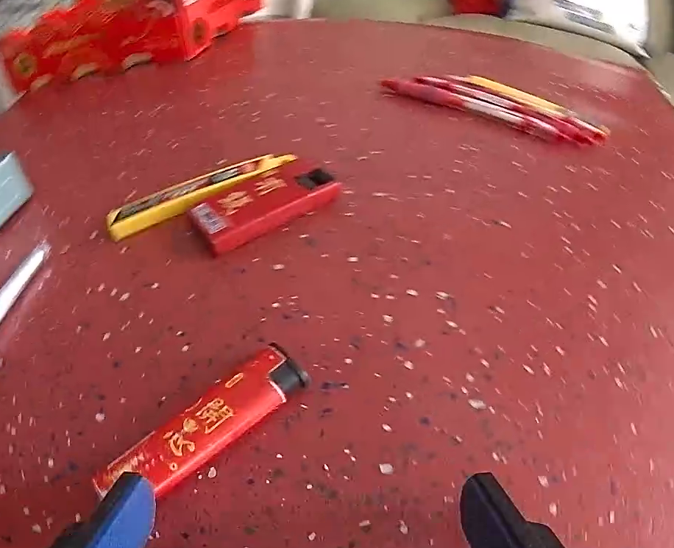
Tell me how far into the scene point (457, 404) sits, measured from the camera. Approximately 140 mm
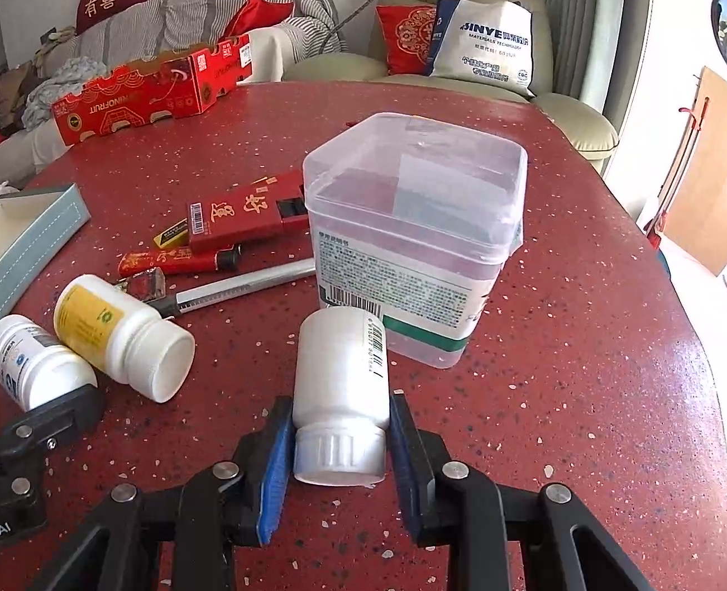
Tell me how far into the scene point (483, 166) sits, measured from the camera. Approximately 104 mm
